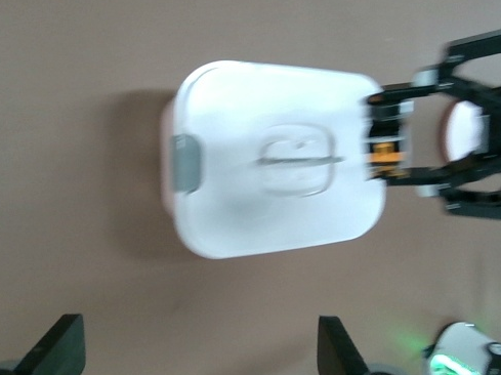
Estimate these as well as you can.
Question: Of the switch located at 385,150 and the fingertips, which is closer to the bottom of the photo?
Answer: The fingertips

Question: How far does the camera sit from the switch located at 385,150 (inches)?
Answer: 13 inches

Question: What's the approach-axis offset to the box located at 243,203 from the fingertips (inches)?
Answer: 13 inches

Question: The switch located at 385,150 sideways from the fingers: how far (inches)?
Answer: 6 inches right

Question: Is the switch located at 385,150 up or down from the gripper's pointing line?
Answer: Up

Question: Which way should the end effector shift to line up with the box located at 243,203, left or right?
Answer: Right

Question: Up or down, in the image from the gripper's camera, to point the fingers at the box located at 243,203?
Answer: Up

